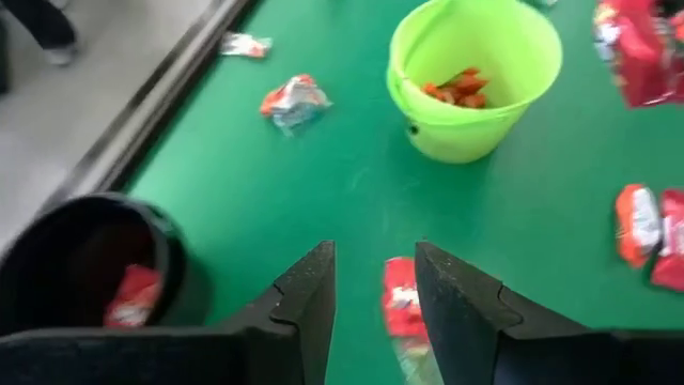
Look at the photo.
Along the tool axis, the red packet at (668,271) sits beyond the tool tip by 0.173 meters.
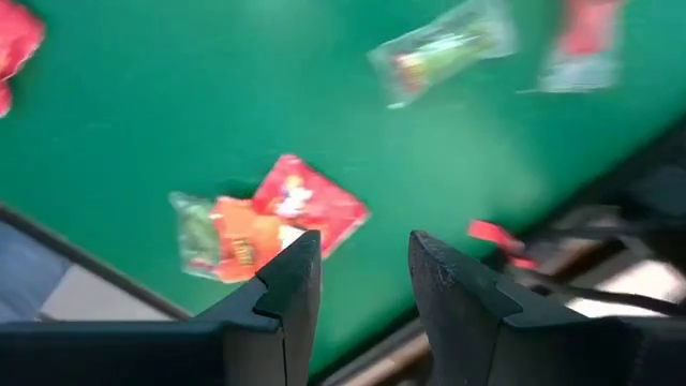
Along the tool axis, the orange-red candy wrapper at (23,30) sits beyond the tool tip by 0.149 meters.
